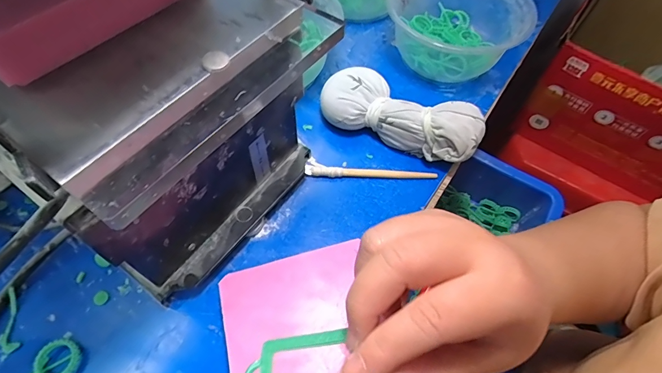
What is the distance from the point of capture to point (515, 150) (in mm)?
696

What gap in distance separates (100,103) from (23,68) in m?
0.032

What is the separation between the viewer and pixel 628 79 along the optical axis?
517 millimetres

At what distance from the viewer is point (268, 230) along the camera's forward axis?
0.283 m

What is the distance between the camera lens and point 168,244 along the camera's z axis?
22.6 centimetres

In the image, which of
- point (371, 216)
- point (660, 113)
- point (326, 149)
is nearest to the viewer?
point (371, 216)

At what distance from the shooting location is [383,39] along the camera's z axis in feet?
1.339

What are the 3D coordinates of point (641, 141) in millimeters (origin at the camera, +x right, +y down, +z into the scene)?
(480, -69, 565)

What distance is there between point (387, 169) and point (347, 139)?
47mm

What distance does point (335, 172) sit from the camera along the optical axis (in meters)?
0.304

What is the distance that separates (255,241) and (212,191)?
0.061 metres

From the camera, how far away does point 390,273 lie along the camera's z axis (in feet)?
0.475

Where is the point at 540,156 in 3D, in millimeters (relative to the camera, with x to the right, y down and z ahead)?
(387, -55, 674)

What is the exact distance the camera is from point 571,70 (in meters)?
0.563

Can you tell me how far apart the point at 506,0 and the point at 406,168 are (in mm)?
213

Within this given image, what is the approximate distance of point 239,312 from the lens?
0.229 meters

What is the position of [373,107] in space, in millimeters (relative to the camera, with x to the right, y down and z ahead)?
(36, -66, 308)

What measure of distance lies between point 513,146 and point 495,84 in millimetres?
378

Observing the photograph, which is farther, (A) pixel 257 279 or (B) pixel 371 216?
(B) pixel 371 216

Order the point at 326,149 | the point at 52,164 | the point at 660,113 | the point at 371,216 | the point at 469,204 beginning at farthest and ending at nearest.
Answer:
the point at 660,113 > the point at 469,204 > the point at 326,149 > the point at 371,216 > the point at 52,164

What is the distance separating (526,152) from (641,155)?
16.4 centimetres

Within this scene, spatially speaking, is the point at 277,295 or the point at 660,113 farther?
the point at 660,113

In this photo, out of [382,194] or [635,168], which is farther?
[635,168]
